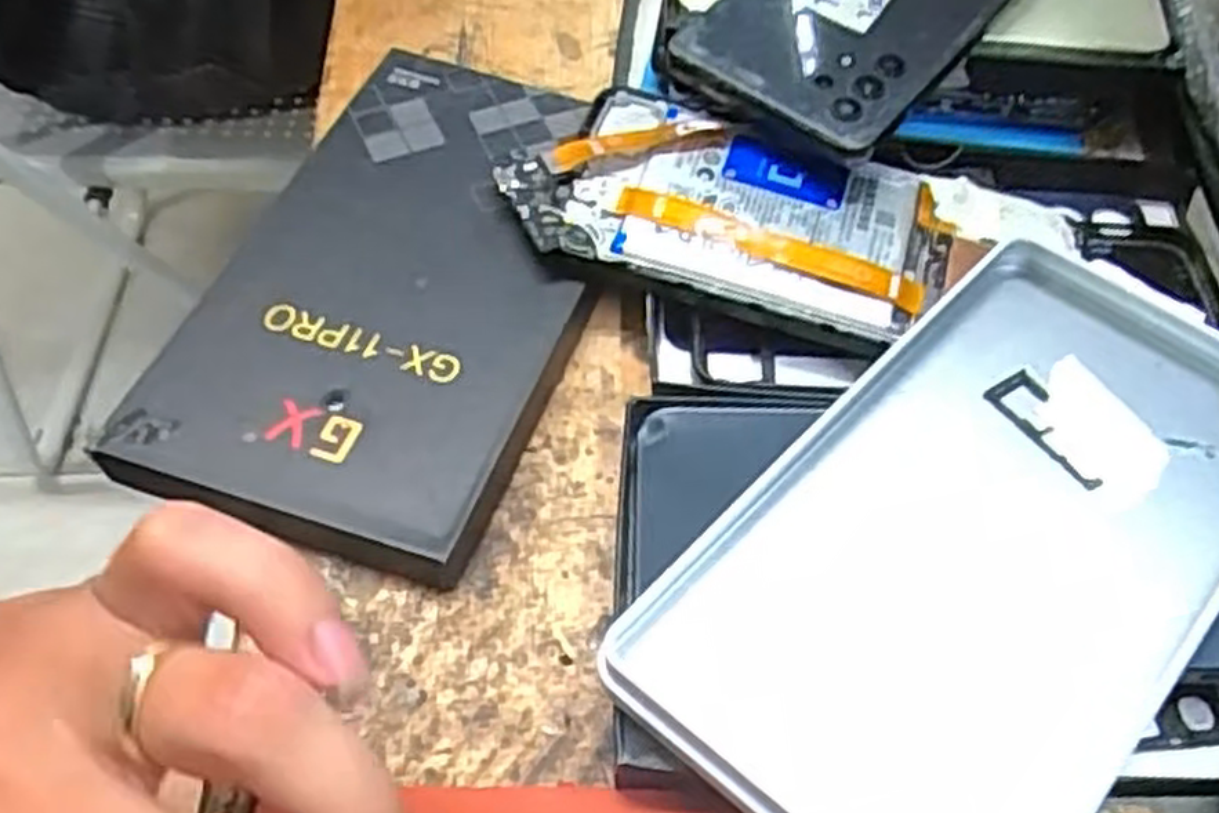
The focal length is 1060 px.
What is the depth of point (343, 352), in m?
0.295
